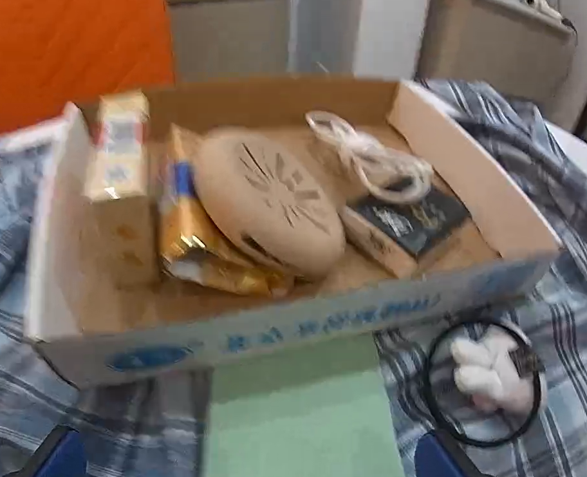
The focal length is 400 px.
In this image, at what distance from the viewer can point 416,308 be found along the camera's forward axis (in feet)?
0.51

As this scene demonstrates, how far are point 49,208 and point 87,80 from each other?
39.5 centimetres

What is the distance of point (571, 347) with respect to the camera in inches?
6.87

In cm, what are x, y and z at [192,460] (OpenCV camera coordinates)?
(-3.4, 7.5, 11.7)

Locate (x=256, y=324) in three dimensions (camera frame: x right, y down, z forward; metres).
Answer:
(-0.012, 0.028, 0.129)

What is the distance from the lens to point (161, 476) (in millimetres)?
112

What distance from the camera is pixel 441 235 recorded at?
0.628 ft

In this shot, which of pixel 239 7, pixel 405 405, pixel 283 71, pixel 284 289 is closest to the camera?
pixel 405 405

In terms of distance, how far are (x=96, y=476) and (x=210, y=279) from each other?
87mm

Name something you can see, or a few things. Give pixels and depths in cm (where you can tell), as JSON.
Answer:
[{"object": "black ring", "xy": [487, 375]}, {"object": "tray", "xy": [249, 337], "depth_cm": 13.4}, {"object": "green cloth", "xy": [301, 454], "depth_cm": 11.8}]

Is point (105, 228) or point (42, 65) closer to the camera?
point (105, 228)

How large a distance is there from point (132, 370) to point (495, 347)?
0.479ft

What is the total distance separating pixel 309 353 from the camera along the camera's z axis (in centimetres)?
15.2

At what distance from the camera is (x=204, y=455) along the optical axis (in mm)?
115

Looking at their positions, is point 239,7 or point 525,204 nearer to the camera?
point 525,204

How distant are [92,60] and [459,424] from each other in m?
0.54

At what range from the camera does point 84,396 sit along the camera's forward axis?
0.441 ft

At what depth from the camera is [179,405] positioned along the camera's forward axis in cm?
13.3
